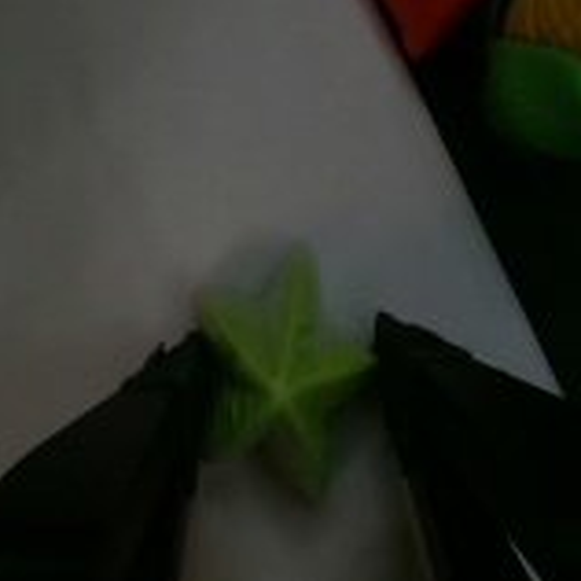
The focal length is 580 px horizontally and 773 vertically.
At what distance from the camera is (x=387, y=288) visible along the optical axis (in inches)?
5.92

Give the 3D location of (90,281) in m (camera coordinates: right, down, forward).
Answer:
(-0.051, -0.002, 0.146)

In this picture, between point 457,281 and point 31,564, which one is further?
point 457,281

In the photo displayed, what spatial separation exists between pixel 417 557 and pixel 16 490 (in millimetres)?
100

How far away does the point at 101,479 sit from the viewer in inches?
3.21

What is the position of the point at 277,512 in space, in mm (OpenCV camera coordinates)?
(-3, 41, 143)

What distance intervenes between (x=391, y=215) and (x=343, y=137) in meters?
0.020

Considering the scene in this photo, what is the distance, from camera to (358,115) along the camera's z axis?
15.4 cm

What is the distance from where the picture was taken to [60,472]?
0.273ft

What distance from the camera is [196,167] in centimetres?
15.0

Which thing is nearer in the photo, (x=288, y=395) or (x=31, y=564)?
(x=31, y=564)

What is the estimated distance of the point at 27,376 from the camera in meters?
0.143

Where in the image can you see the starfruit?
(281, 384)

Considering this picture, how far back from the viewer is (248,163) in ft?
0.496

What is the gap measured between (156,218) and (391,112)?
66 mm

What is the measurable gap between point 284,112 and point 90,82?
0.171 feet

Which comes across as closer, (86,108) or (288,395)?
(288,395)

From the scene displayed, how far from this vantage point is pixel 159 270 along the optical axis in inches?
5.80
